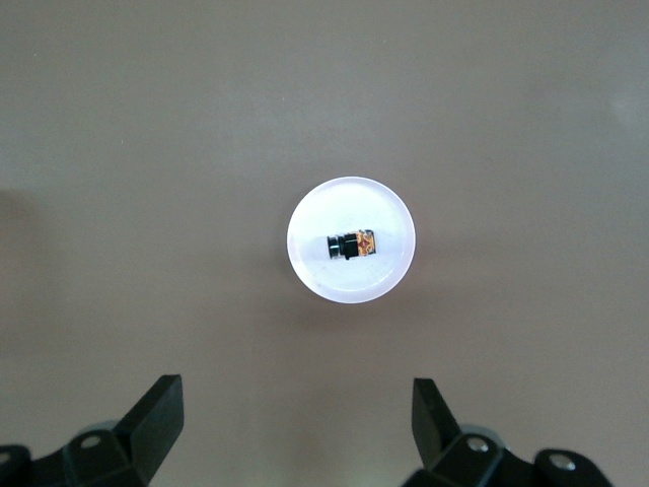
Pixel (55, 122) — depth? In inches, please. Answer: Close to 22.0 in.
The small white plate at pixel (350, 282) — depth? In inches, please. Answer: Close to 23.3 in.
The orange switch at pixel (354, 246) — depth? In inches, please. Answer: Close to 21.8 in.
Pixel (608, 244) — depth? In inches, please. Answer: Close to 22.9 in.
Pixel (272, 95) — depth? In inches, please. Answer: Close to 21.8 in.
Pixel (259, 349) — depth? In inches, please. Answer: Close to 24.0 in.
